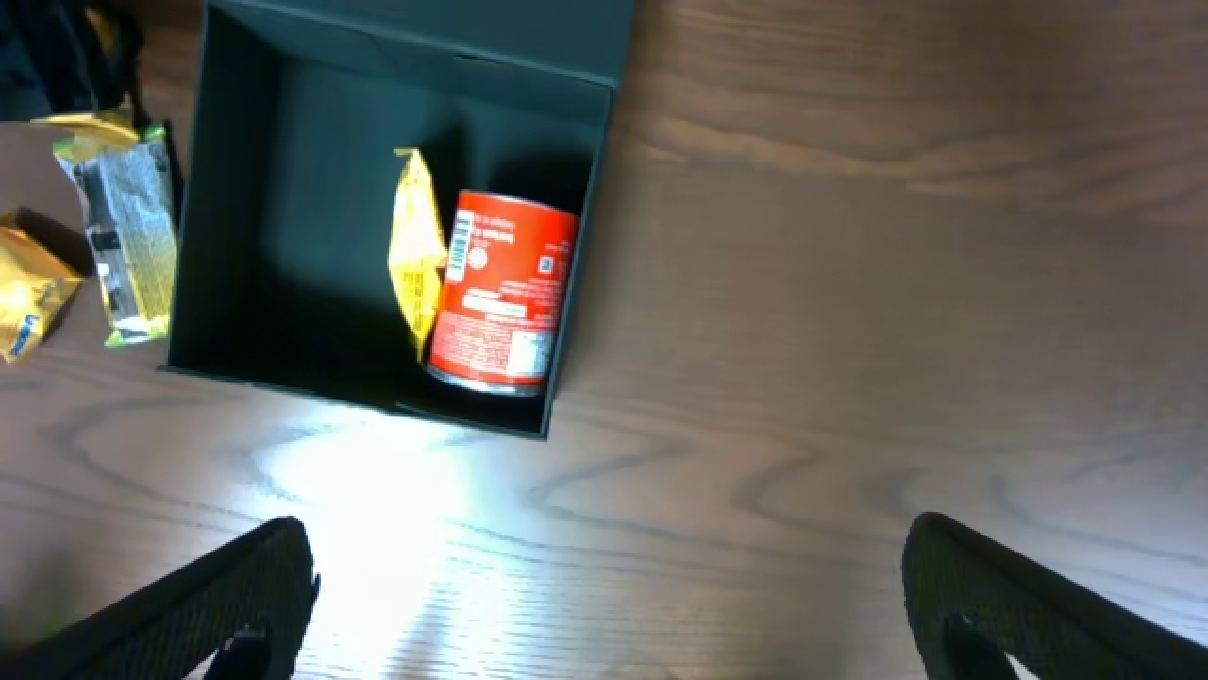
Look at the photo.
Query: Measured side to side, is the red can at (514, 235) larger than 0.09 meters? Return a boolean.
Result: False
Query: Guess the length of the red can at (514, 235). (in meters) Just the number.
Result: 0.099
